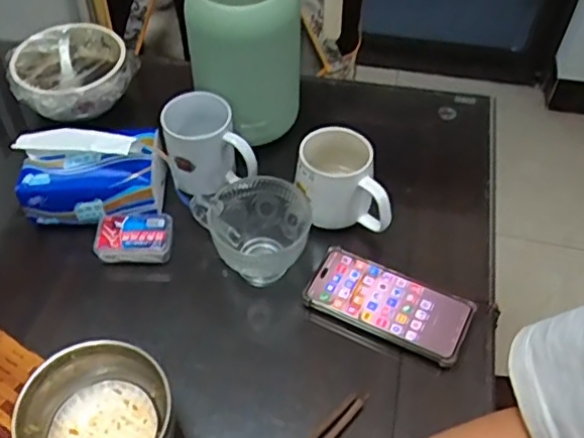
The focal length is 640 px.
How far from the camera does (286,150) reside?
0.908m

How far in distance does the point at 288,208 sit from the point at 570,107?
5.423 ft

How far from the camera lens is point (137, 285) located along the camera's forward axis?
744 mm

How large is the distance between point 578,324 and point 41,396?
44.4 centimetres

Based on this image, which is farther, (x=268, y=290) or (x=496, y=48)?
(x=496, y=48)

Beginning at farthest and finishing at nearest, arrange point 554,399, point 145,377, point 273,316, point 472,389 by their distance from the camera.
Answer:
1. point 273,316
2. point 472,389
3. point 145,377
4. point 554,399

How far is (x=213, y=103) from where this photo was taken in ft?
2.500

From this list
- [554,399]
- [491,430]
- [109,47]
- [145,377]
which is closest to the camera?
[554,399]

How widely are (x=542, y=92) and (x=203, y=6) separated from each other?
1614 millimetres

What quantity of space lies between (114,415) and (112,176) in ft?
0.904

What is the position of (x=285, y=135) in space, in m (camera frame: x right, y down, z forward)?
(-0.009, -0.118, 0.897)

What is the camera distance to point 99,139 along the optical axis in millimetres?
701

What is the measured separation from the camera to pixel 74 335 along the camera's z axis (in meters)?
0.656

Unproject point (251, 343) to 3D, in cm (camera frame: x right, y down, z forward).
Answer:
(-4.2, 13.1, 66.2)

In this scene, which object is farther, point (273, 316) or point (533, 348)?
point (273, 316)

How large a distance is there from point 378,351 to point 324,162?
23.5cm

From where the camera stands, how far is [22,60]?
86.6 cm

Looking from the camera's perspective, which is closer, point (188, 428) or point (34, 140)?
point (188, 428)

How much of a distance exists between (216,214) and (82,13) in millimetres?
1798

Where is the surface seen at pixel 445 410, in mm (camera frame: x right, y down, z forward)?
(147, 185, 623)

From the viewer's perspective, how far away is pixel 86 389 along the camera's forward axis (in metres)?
0.572

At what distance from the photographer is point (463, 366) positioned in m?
0.645

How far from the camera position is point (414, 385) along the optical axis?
644 millimetres
